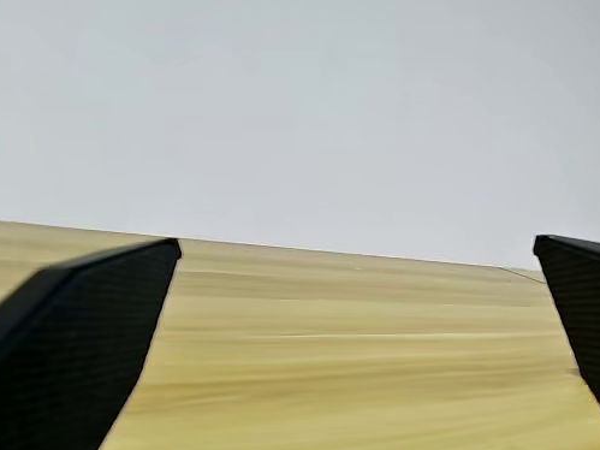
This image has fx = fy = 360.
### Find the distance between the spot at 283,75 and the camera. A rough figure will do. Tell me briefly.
Along the camera's viewing axis, the spot at 283,75 is 637 mm out.

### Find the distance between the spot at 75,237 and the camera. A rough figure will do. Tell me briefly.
Along the camera's viewing axis, the spot at 75,237 is 593 mm out.

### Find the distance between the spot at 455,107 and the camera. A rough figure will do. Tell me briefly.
Along the camera's viewing axis, the spot at 455,107 is 737 mm out.

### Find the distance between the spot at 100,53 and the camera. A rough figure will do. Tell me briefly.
Along the camera's viewing axis, the spot at 100,53 is 571 mm out.

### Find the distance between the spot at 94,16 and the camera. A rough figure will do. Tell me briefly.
Along the camera's viewing axis, the spot at 94,16 is 561 mm out.

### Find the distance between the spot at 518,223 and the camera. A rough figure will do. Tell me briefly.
Along the camera's viewing axis, the spot at 518,223 is 826 mm out.

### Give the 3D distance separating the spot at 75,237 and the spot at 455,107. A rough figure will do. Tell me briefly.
The spot at 455,107 lies at a distance from the spot at 75,237 of about 732 mm.

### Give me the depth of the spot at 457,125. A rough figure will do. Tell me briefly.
The camera is separated from the spot at 457,125 by 746 mm.

